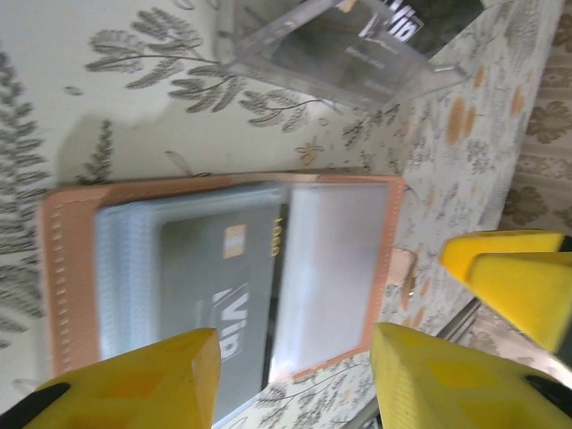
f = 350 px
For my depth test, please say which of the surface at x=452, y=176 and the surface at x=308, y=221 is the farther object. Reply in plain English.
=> It would be the surface at x=452, y=176.
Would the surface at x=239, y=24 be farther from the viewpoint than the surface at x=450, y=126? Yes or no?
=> No
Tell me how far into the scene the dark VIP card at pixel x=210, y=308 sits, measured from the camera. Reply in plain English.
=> It's 117 mm away.
